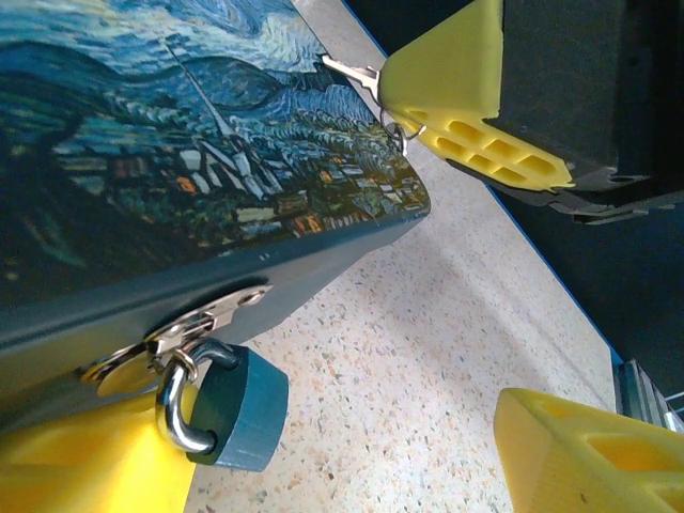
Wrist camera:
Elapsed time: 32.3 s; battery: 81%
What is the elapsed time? 32.3 s
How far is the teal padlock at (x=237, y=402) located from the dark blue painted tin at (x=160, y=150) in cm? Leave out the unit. 4.8
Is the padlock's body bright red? No, the padlock's body is dark teal.
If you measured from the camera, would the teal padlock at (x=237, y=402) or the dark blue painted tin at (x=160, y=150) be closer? dark blue painted tin
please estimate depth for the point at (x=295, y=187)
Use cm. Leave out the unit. 7.7
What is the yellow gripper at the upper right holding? It appears to be holding small silver keys on a ring.
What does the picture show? A dark blue box with a swirling painted village scene on its lid and a padlock on its latch sits on a speckled surface, with yellow gripper fingers around it and small keys at the upper right.
